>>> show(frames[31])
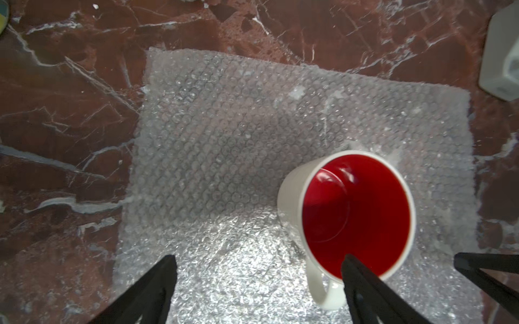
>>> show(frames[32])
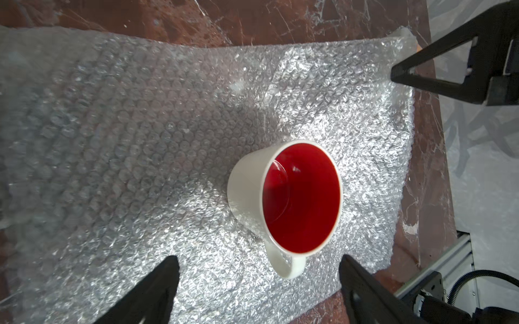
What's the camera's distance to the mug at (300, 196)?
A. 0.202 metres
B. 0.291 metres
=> A
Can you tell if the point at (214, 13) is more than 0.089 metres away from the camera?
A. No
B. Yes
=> B
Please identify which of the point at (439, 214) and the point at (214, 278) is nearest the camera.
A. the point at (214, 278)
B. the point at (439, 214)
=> A
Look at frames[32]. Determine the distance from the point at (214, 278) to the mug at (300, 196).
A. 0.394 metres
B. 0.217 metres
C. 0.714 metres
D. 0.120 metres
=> D
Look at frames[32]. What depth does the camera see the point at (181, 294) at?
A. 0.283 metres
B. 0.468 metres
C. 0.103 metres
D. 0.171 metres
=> D
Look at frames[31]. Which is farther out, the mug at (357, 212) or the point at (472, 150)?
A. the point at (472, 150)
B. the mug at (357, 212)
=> A
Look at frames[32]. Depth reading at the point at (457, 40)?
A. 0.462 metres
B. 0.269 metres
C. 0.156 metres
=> C
